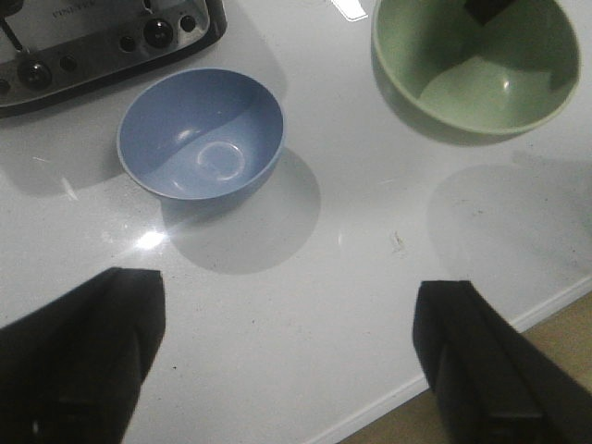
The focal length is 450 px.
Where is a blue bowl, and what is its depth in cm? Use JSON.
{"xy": [200, 136], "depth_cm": 42.8}
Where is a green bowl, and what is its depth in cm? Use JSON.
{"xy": [498, 78], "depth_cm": 31.7}
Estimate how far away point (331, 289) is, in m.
0.353
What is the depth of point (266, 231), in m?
0.380
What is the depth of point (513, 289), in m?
0.350
